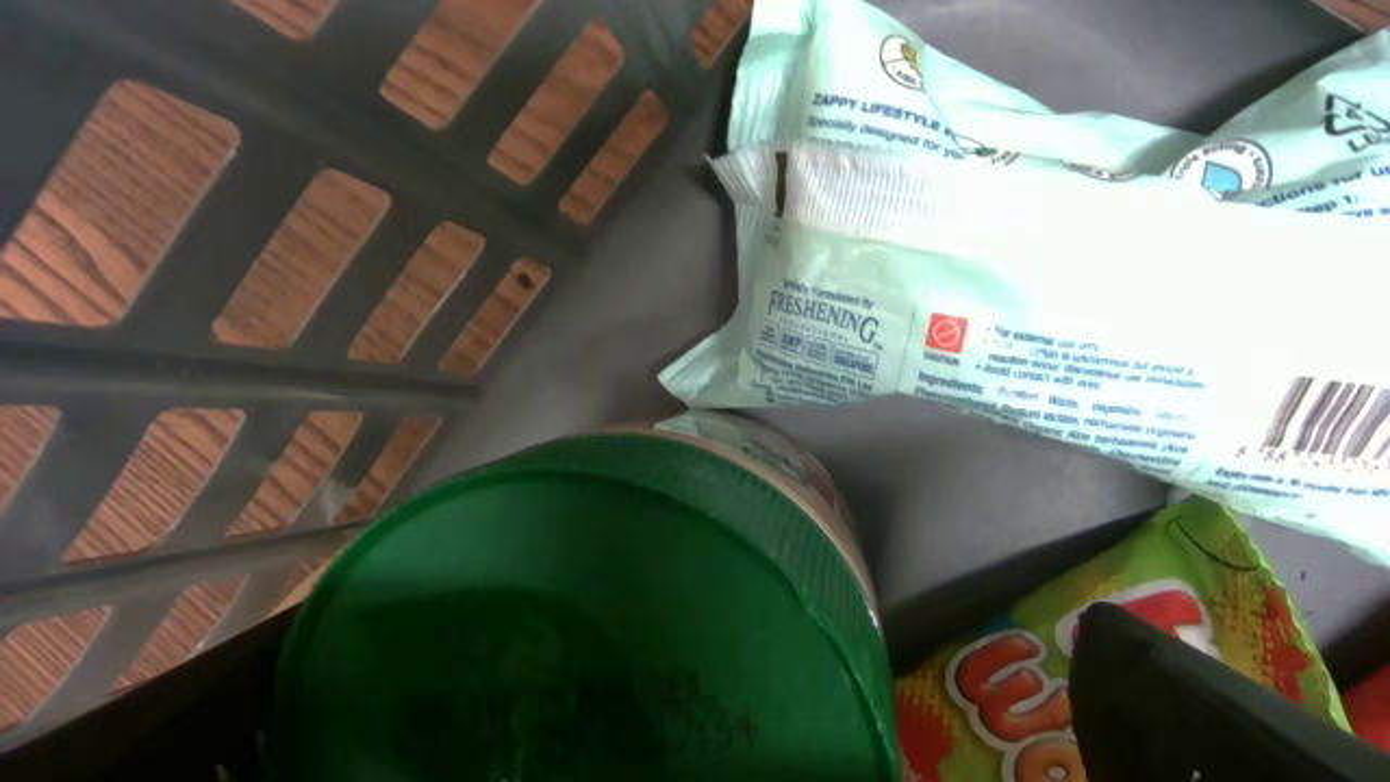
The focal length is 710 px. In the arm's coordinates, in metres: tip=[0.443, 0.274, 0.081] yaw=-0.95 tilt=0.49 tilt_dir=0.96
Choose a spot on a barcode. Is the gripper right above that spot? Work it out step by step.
Barcode: at (1330, 415)
Going straight down, the gripper lands at: (690, 642)
Error right in the picture ≈ 0.082 m
Error up in the picture ≈ 0.031 m
Picture right, in the arm's axes = (cos(yaw), sin(yaw)) = (cos(-0.95), sin(-0.95)) = (0.582, -0.813)
Picture up, in the arm's axes = (-sin(yaw), cos(yaw)) = (0.813, 0.582)
Move = error right × picture right + error up × picture up = 0.082 × (0.582, -0.813) + 0.031 × (0.813, 0.582) = (0.073, -0.049) m
New position = tip + move = (0.443, 0.274) + (0.073, -0.049) = (0.516, 0.225) m
Distance to move = √(0.073² + (-0.049)²) = 0.088 m
Lined up (within 0.02 m)? 0.088 ≥ 0.02, so no
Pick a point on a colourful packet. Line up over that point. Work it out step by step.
Colourful packet: at (1184, 574)
Going straight down, the gripper lands at: (690, 642)
Error right in the picture ≈ 0.074 m
Error up in the picture ≈ 0.006 m
Picture right, in the arm's axes = (cos(yaw), sin(yaw)) = (cos(-0.95), sin(-0.95)) = (0.582, -0.813)
Picture up, in the arm's axes = (-sin(yaw), cos(yaw)) = (0.813, 0.582)
Move = error right × picture right + error up × picture up = 0.074 × (0.582, -0.813) + 0.006 × (0.813, 0.582) = (0.048, -0.057) m
New position = tip + move = (0.443, 0.274) + (0.048, -0.057) = (0.491, 0.217) m
Distance to move = √(0.048² + (-0.057)²) = 0.075 m
Lined up before moving (within 0.02 m)? 0.075 ≥ 0.02, so no
